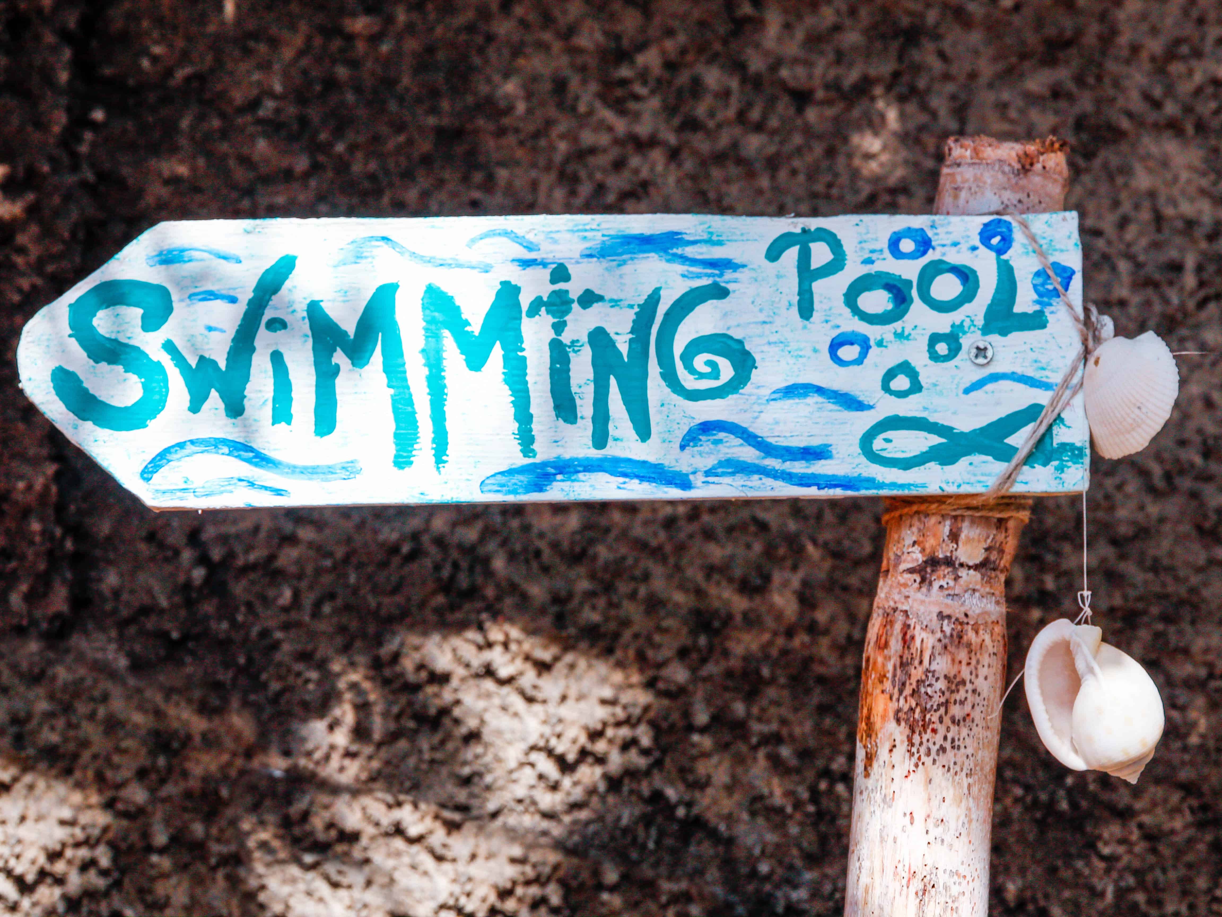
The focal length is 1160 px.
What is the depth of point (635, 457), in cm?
40.7
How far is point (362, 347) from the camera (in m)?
0.412
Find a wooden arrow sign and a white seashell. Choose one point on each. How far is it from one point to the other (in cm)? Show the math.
Wooden arrow sign: at (561, 360), depth ≈ 41.2 cm
White seashell: at (1091, 701), depth ≈ 39.1 cm
Difference across the image ≈ 21.5 cm
Depth difference = 41.2 − 39.1 = 2.1 cm
Distance = √(difference across the image² + depth difference²) = √(21.5² + 2.1²) = 21.6 cm
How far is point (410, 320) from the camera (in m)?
0.412
